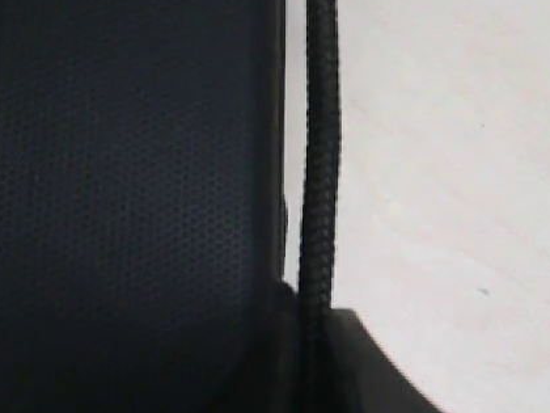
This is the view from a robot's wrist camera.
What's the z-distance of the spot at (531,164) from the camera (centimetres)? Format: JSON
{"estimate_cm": 22.6}
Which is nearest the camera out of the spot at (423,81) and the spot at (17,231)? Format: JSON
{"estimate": "spot at (17,231)"}
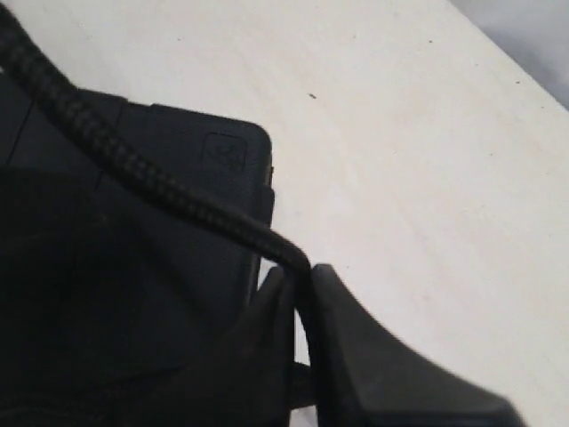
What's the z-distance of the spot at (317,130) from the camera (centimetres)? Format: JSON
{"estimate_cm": 28.8}
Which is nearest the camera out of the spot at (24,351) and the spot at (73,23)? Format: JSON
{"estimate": "spot at (24,351)"}
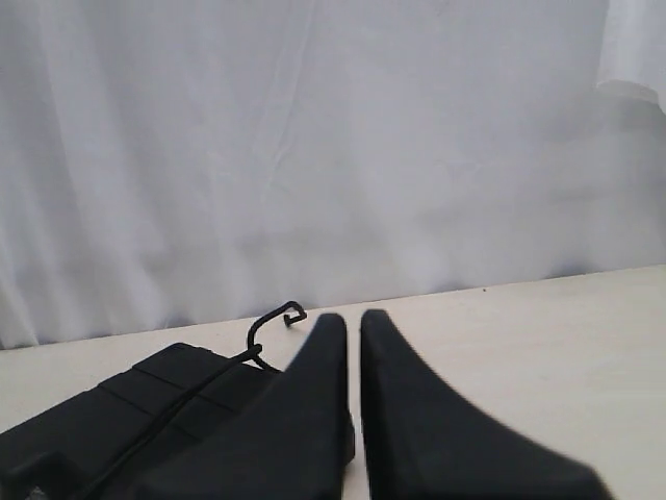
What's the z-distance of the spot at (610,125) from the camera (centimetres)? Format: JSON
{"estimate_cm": 66.3}
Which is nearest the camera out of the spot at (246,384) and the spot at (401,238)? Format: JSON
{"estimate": "spot at (246,384)"}
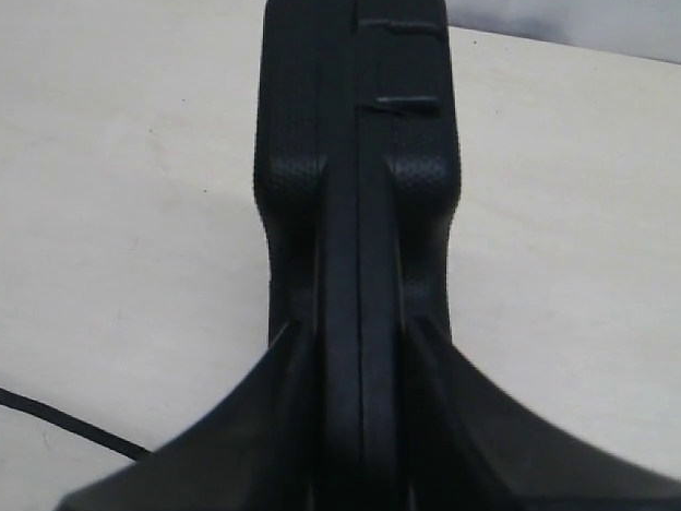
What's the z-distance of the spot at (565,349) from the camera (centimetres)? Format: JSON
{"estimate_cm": 34.8}
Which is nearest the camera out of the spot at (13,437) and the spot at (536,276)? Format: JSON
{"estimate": "spot at (13,437)"}
